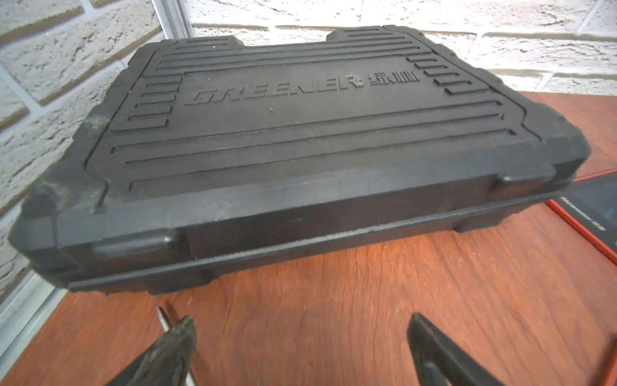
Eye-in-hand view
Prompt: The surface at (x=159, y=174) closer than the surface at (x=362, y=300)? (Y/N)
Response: Y

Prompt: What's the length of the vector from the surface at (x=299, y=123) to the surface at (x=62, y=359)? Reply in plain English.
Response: Just about 208 mm.

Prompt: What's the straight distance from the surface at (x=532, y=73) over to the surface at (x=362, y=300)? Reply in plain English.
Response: Close to 464 mm.

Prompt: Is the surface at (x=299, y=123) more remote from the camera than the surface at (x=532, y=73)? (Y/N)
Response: N

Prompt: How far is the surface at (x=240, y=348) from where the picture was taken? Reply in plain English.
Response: It's roughly 137 mm from the lens.

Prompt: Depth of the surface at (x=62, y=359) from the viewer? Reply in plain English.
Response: Roughly 134 mm from the viewpoint.

